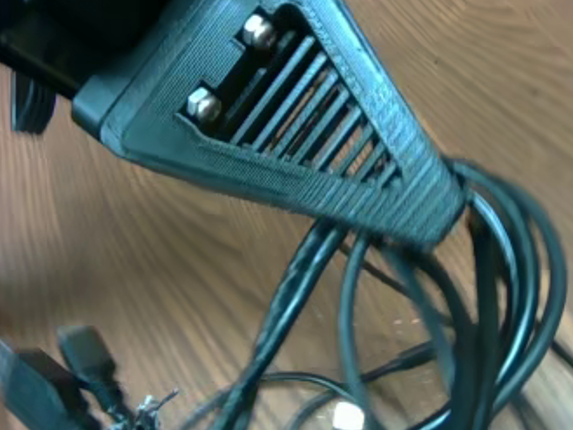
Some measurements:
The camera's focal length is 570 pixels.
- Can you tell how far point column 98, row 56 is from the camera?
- 13.4 centimetres.
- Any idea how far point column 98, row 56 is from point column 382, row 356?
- 25.1 centimetres.
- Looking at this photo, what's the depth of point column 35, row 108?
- 17.4 centimetres.
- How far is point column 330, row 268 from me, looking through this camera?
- 37.5 centimetres.
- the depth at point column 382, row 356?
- 33.2 centimetres.
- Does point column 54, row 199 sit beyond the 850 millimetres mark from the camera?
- No.
